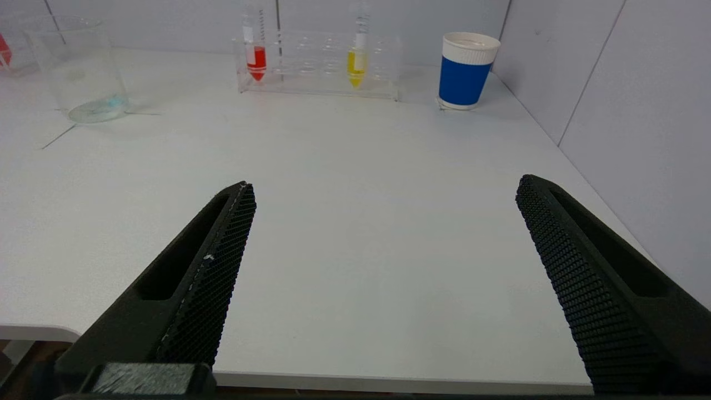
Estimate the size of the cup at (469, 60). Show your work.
True size ≈ 11.1 cm
Edge pixels: (466, 109), (472, 32)
Apparent size = √((472 - 466)² + (109 - 32)²) = 77 px
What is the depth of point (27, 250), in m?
0.274
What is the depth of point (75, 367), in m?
0.061
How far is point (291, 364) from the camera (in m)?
0.216
